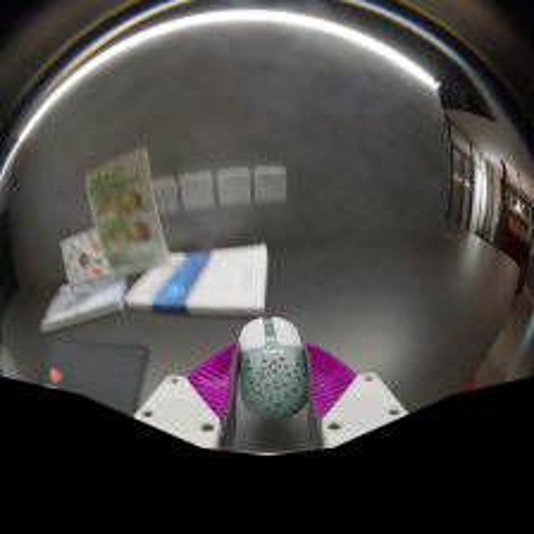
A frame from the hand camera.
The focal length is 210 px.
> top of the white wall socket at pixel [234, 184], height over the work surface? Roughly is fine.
Measured up from the work surface, the highest point of the white wall socket at pixel [234, 184] is at 23cm.
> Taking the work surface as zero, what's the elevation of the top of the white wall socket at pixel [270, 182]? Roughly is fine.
The top of the white wall socket at pixel [270, 182] is 23cm above the work surface.
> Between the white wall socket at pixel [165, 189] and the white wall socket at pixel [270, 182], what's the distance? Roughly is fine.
From the white wall socket at pixel [165, 189] to the white wall socket at pixel [270, 182] it is 29cm.
